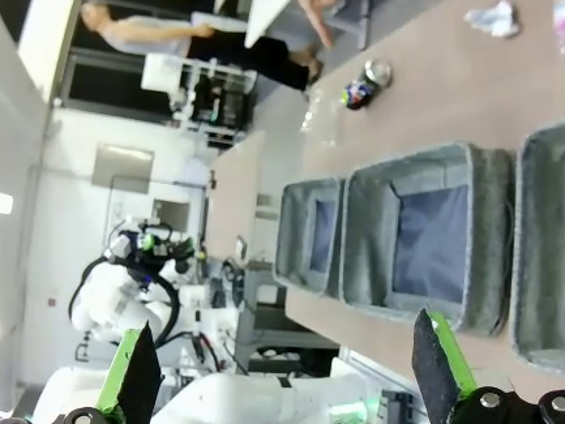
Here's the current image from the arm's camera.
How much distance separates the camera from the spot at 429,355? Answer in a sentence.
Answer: Seen from the camera, the spot at 429,355 lies at a depth of 12.7 centimeters.
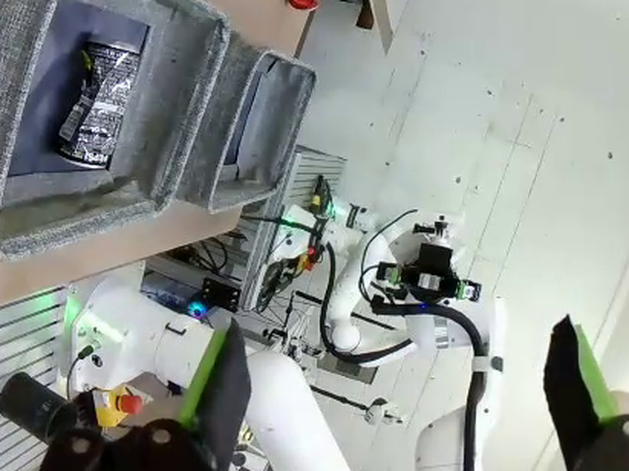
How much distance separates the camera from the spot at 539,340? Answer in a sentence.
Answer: Seen from the camera, the spot at 539,340 lies at a depth of 360.3 centimeters.
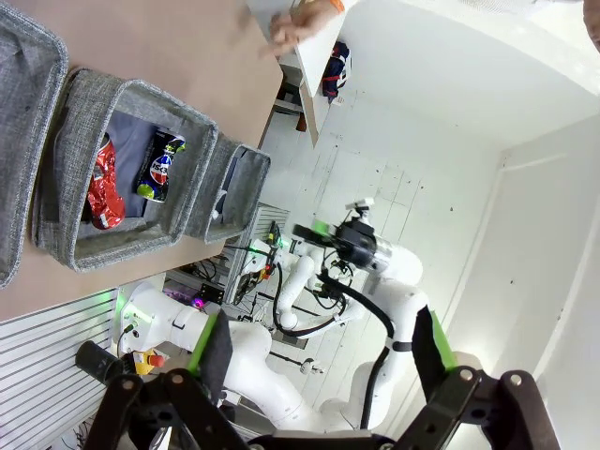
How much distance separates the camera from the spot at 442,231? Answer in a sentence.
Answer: Seen from the camera, the spot at 442,231 lies at a depth of 355.0 centimeters.
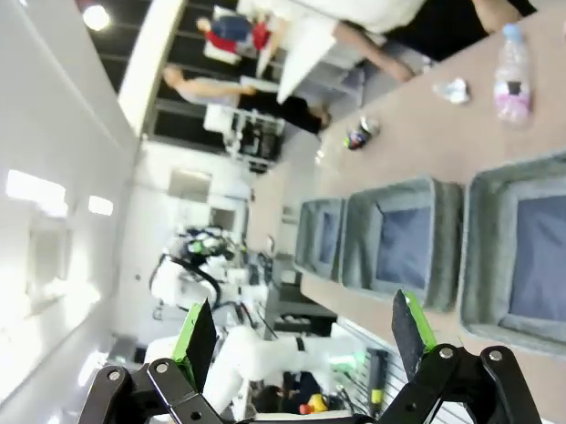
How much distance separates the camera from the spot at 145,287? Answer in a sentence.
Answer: Seen from the camera, the spot at 145,287 lies at a depth of 526.3 centimeters.
